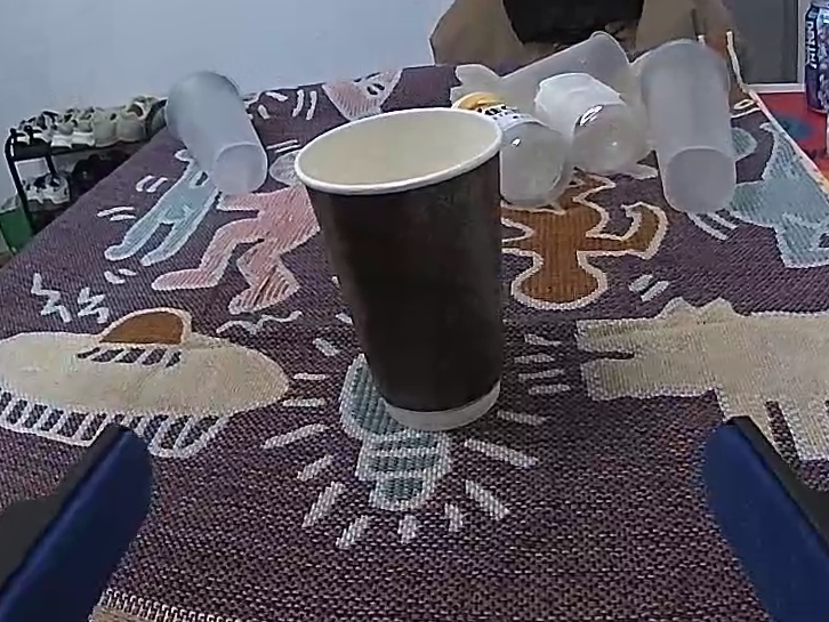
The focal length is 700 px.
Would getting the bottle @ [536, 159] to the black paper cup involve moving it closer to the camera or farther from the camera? Closer
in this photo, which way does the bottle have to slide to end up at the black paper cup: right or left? Left
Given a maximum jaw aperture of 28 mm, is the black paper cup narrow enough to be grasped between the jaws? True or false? False
